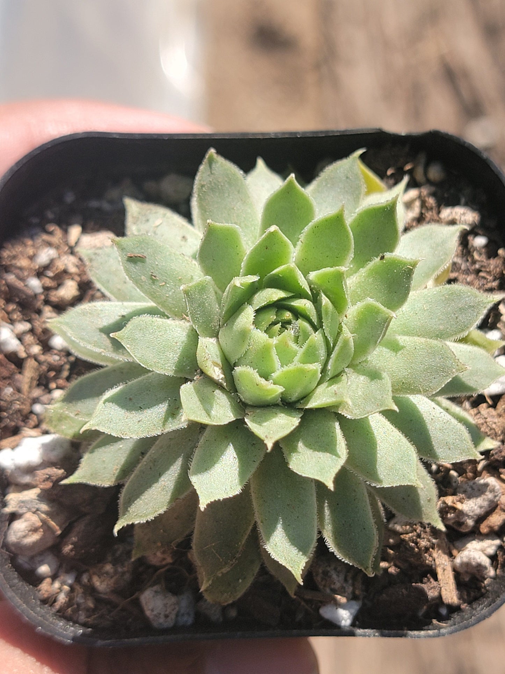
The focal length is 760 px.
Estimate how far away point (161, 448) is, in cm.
10.1
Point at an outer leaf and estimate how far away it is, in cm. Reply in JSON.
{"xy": [284, 511], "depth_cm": 9.5}
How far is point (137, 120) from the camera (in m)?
0.14
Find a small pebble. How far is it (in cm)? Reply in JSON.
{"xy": [159, 607], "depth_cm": 10.9}
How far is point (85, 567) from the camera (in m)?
0.11
